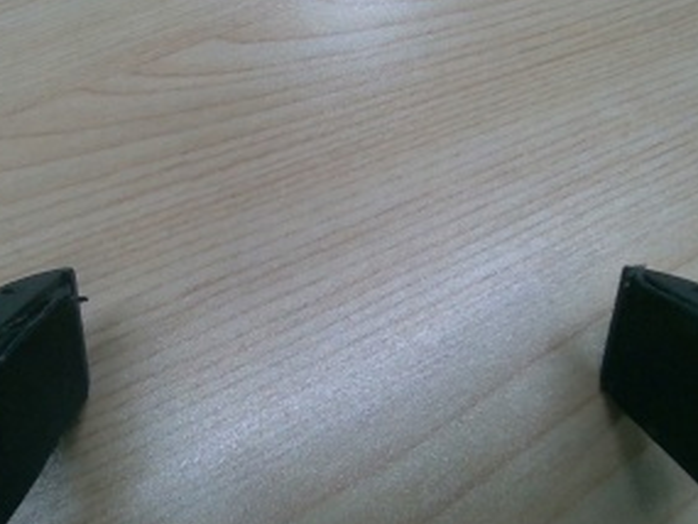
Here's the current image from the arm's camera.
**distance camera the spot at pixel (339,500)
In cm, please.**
Around 8.8 cm

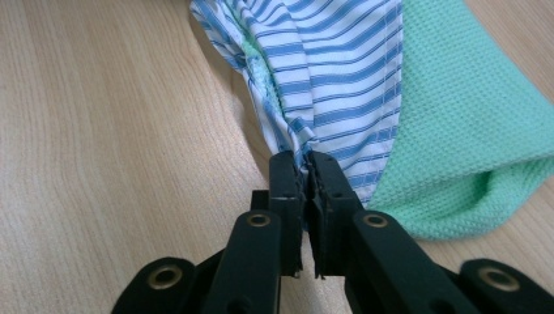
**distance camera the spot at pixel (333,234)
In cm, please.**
Around 7.4 cm

